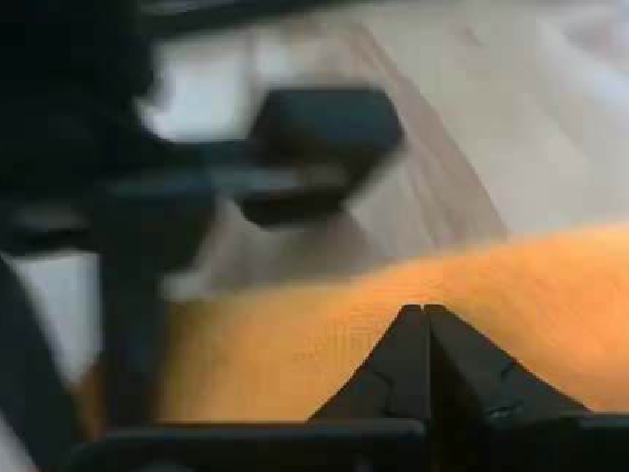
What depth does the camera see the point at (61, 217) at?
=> About 112 millimeters
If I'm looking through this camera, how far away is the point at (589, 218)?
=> About 145 millimeters
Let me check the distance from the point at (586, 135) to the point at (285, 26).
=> About 219 millimeters
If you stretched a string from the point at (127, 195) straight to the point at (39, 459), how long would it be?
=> About 54 millimeters
